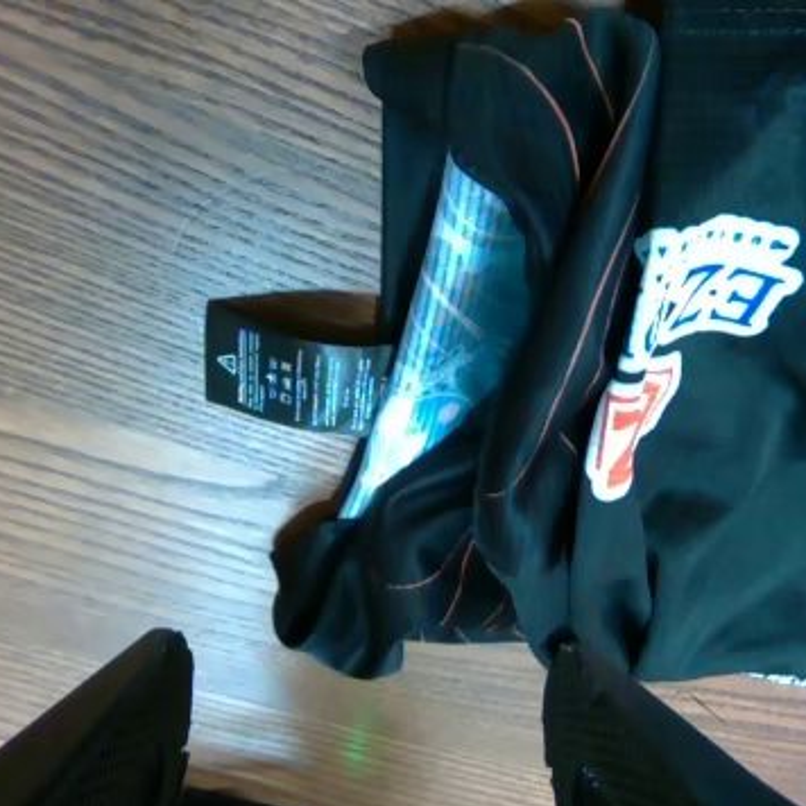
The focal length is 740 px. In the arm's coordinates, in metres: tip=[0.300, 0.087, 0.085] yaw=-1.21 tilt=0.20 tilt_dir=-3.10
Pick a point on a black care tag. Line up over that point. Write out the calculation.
Black care tag: at (304, 383)
Where the gripper would land: (397, 326)
Offset right in the picture ≈ -0.022 m
Offset up in the picture ≈ -0.018 m
Picture right, in the arm's axes = (cos(yaw), sin(yaw)) = (cos(-1.21), sin(-1.21)) = (0.353, -0.936)
Picture up, in the arm's axes = (-sin(yaw), cos(yaw)) = (0.936, 0.353)
Move = offset right × picture right + offset up × picture up = -0.022 × (0.353, -0.936) + (-0.018) × (0.936, 0.353) = (-0.025, 0.014) m
Target = tip + move = (0.300, 0.087) + (-0.025, 0.014) = (0.275, 0.101) m
Length of the move = √((-0.025)² + 0.014²) = 0.029 m
Lined up before the move (within 0.02 m)? 0.029 ≥ 0.02, so no
